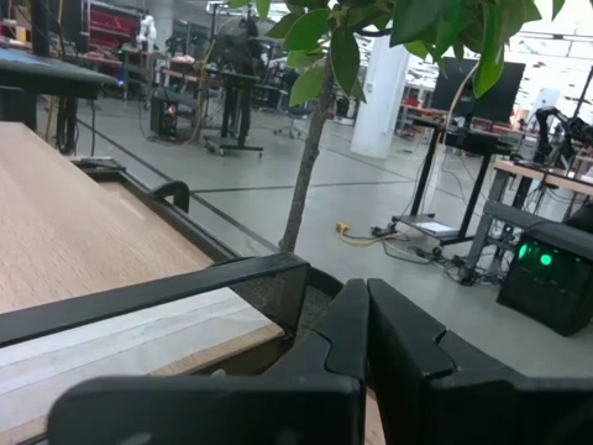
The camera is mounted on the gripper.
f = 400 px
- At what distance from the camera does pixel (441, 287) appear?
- 2.58m.
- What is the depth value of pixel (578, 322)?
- 2.26m.
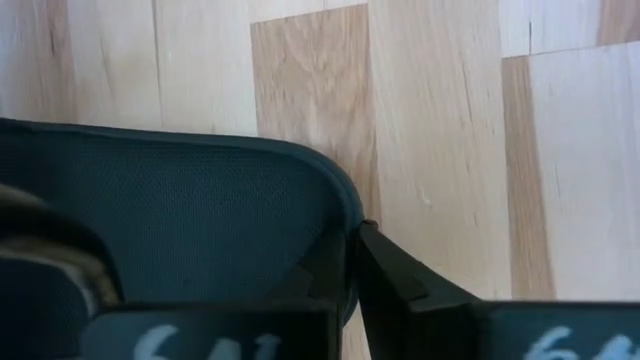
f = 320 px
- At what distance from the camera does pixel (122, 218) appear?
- 0.13m.
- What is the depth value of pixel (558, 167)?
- 0.10m.
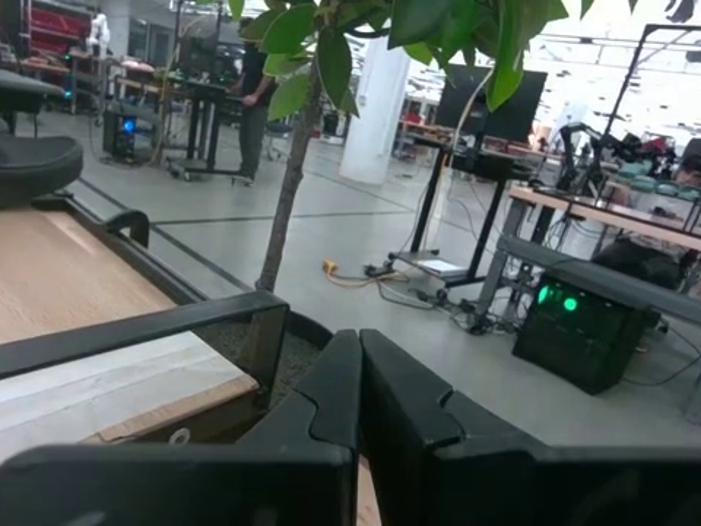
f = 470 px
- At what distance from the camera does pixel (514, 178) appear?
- 3.18m.
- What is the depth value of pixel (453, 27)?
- 0.18m.
